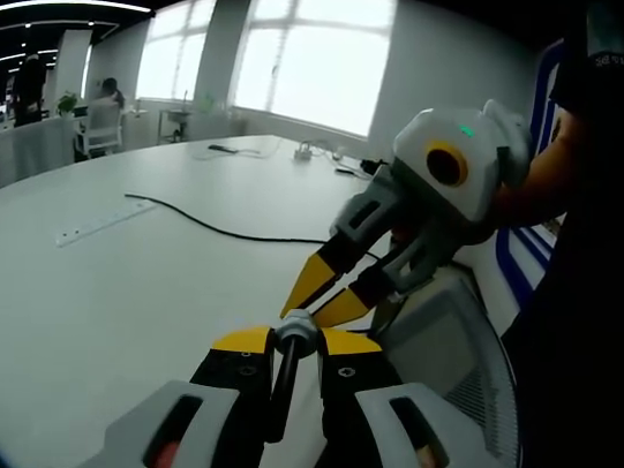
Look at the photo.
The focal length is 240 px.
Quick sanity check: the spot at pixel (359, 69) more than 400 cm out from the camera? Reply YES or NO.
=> NO
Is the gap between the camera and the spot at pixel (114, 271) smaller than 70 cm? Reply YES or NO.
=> YES
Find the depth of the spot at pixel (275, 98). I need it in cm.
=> about 260.1 cm
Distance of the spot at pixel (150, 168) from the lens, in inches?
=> about 30.4 in
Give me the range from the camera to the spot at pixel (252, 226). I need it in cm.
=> about 59.5 cm
